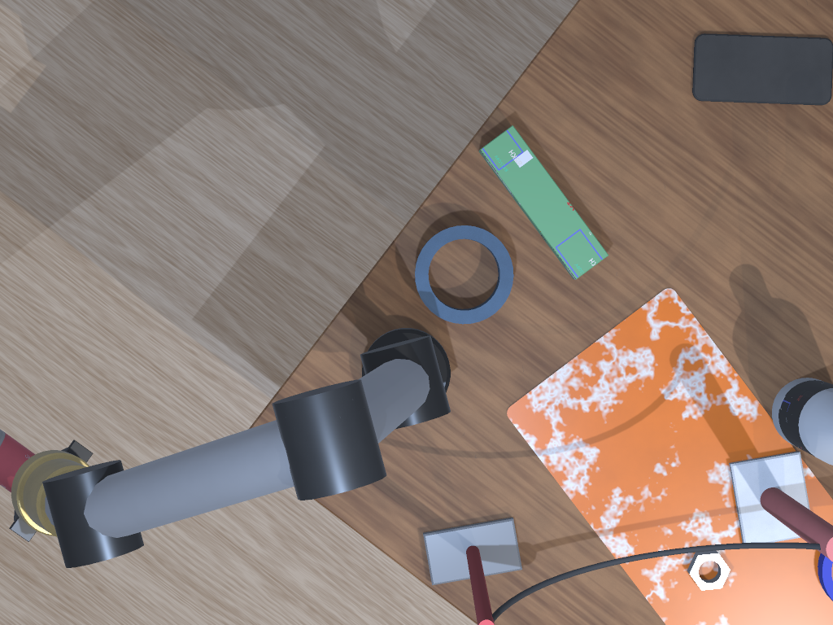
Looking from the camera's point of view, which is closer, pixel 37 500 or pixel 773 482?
pixel 37 500

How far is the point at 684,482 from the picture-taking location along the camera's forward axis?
2.148m

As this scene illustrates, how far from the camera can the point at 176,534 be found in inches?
120.56

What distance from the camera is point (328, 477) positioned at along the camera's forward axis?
152.3cm

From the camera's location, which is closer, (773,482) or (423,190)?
(773,482)

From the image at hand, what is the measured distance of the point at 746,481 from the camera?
2.133m

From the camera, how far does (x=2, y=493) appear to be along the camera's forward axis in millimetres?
3060

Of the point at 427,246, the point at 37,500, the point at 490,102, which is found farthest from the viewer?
the point at 490,102

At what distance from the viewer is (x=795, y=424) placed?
2008mm

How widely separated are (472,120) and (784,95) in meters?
0.966

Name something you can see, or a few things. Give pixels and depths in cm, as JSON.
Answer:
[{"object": "nut", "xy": [717, 579], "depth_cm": 213.4}]

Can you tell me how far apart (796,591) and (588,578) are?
0.745 ft

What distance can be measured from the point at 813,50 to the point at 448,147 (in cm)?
99.1

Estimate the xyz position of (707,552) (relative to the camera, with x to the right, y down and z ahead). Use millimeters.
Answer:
(316, 260, 2144)

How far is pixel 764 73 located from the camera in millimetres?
2126

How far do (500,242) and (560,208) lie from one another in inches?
2.93

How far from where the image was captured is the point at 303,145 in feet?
9.976

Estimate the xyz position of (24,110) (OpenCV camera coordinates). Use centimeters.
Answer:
(-60.3, -31.1, 303.9)
